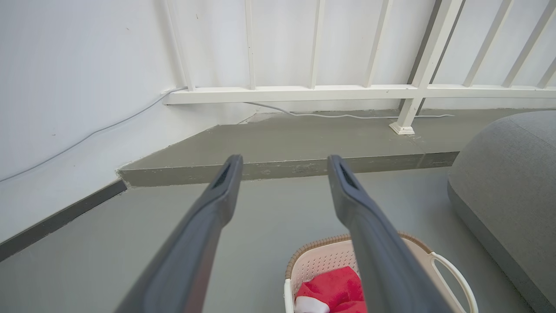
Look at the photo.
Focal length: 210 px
white railing position in the image	[304, 91]
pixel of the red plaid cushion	not in the image
raised step pixel	[282, 145]
